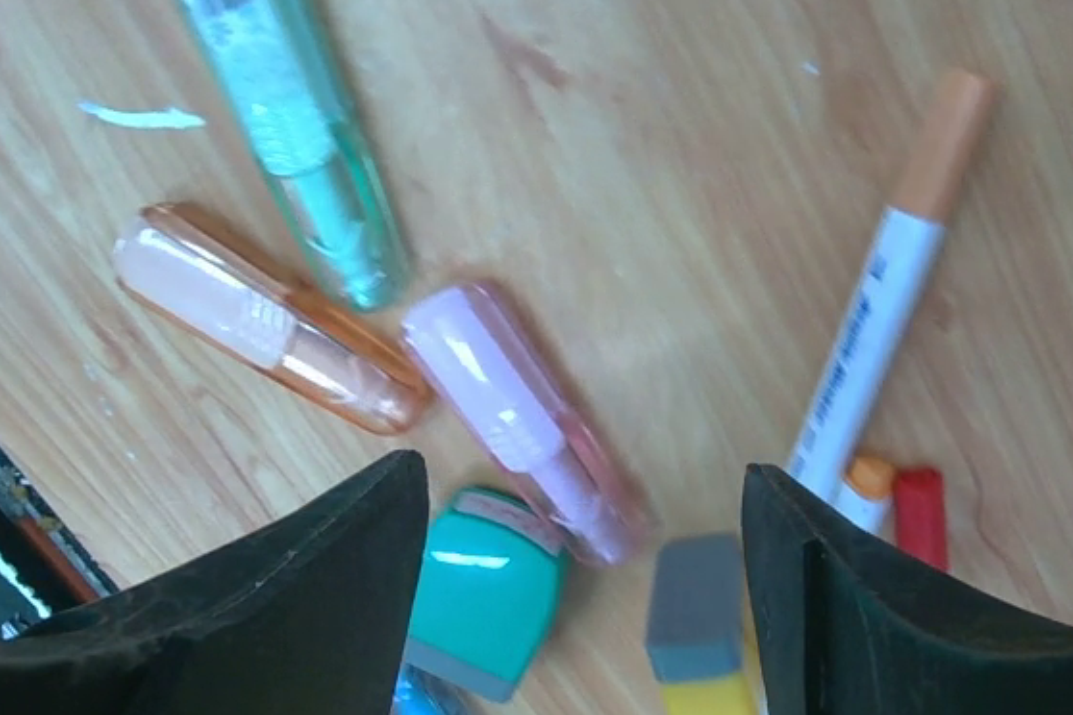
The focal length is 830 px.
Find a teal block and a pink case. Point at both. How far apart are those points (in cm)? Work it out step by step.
Teal block: at (489, 592), depth ~ 21.7 cm
Pink case: at (518, 408), depth ~ 20.4 cm
Offset in the image plane ~ 5.0 cm
Depth offset = 21.7 - 20.4 = 1.3 cm
Total distance = sqrt(offset in the image plane**2 + depth offset**2) = sqrt(5.0**2 + 1.3**2) = 5.2 cm
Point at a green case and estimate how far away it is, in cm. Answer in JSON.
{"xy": [289, 114], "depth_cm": 18.5}
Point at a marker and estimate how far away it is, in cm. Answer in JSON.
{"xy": [875, 323], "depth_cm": 18.6}
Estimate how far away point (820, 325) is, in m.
0.198
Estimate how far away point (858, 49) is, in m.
0.175
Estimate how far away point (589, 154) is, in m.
0.191
